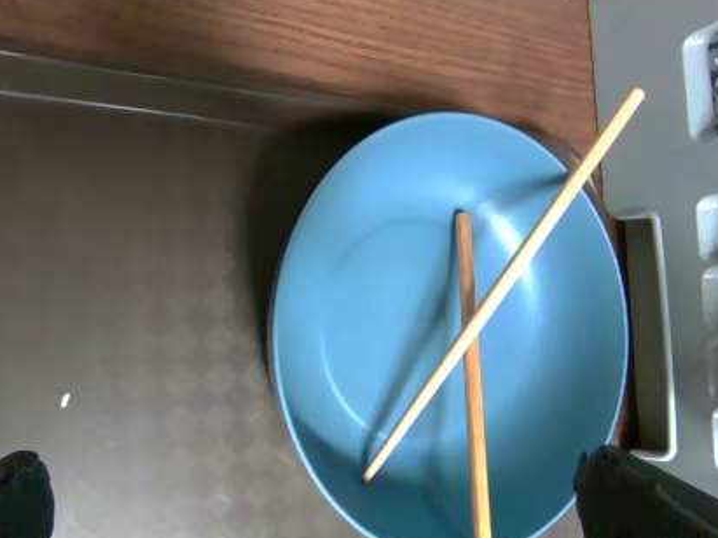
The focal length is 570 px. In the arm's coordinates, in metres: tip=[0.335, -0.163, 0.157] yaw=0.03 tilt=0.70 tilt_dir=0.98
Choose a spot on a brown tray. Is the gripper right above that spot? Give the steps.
Brown tray: pixel (23, 208)
Where the gripper would land: (137, 388)
Error right in the picture ≈ -0.048 m
Error up in the picture ≈ 0.073 m
Picture right, in the arm's axes = (cos(yaw), sin(yaw)) = (cos(0.03), sin(0.03)) = (1.000, 0.030)
Picture up, in the arm's axes = (-sin(yaw), cos(yaw)) = (-0.030, 1.000)
Move = error right × picture right + error up × picture up = -0.048 × (1.000, 0.030) + 0.073 × (-0.030, 1.000) = (-0.050, 0.072) m
Goal = tip + move = (0.335, -0.163) + (-0.050, 0.072) = (0.285, -0.091) m
Distance to move = √((-0.050)² + 0.072²) = 0.088 m
Lined up (within 0.02 m)? 0.088 ≥ 0.02, so no
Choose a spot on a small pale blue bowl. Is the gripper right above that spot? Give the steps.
Small pale blue bowl: pixel (365, 310)
Where the gripper would land: (137, 388)
Error right in the picture ≈ 0.109 m
Error up in the picture ≈ 0.037 m
Picture right, in the arm's axes = (cos(yaw), sin(yaw)) = (cos(0.03), sin(0.03)) = (1.000, 0.030)
Picture up, in the arm's axes = (-sin(yaw), cos(yaw)) = (-0.030, 1.000)
Move = error right × picture right + error up × picture up = 0.109 × (1.000, 0.030) + 0.037 × (-0.030, 1.000) = (0.108, 0.040) m
Goal = tip + move = (0.335, -0.163) + (0.108, 0.040) = (0.443, -0.123) m
Distance to move = √(0.108² + 0.040²) = 0.115 m
Lined up (within 0.02 m)? 0.115 ≥ 0.02, so no
